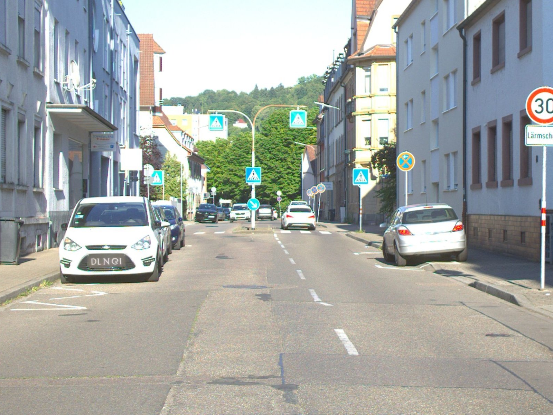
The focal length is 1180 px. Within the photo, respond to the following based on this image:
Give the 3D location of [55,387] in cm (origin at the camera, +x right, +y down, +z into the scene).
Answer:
(-180, 145, 967)

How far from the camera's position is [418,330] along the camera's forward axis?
14132 millimetres

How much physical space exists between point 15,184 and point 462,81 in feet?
59.9

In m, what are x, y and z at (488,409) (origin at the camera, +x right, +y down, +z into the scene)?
(1.56, 1.47, 8.69)

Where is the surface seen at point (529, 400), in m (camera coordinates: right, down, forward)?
(1.96, 1.49, 9.17)

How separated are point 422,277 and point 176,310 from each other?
9307mm

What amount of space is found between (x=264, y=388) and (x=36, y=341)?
159 inches

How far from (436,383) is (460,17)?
3225 cm

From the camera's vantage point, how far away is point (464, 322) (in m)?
15.1

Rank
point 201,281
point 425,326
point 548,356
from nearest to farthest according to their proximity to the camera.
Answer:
point 548,356 < point 425,326 < point 201,281

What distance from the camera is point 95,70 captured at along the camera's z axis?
43036 millimetres

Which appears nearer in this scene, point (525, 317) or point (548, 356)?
point (548, 356)

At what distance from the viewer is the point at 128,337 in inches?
508

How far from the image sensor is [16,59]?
28389 millimetres

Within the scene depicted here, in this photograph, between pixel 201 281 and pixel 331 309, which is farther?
pixel 201 281

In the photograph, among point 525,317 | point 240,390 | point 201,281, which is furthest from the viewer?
point 201,281

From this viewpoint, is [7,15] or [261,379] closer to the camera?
[261,379]

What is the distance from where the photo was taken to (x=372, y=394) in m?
9.09

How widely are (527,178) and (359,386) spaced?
830 inches

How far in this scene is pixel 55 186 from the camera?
112 feet

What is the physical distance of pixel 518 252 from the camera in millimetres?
30342

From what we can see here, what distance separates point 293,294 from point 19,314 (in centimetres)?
457

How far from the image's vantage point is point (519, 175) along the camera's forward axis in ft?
103
